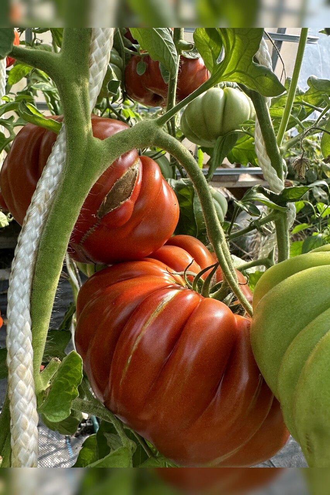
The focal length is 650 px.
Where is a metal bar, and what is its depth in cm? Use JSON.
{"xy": [278, 35], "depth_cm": 129.4}
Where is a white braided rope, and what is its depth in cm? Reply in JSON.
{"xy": [24, 277], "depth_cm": 26.5}
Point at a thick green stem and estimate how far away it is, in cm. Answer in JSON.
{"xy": [206, 210], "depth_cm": 33.3}
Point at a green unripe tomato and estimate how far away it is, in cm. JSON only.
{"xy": [215, 115], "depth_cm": 50.8}
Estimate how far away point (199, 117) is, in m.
0.517
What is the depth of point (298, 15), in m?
0.190
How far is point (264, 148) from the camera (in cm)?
36.5
